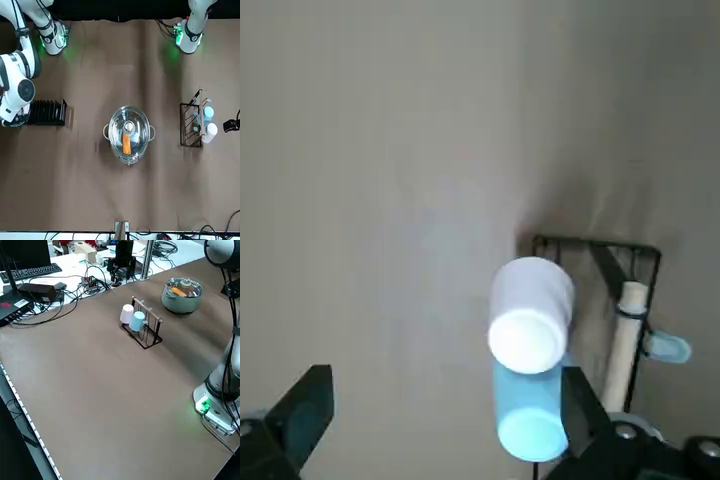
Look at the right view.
**Question:** Tell me the sideways offset of the white cup at pixel <531, 309> relative to the end effector. (Unit: cm) Just the number. Use signs: + is right.
**Answer:** +5.0

**Question:** tcp to the white cup at pixel <531, 309> along the approach axis, how far
(Unit: cm) Just the number.
**Answer:** 11.7

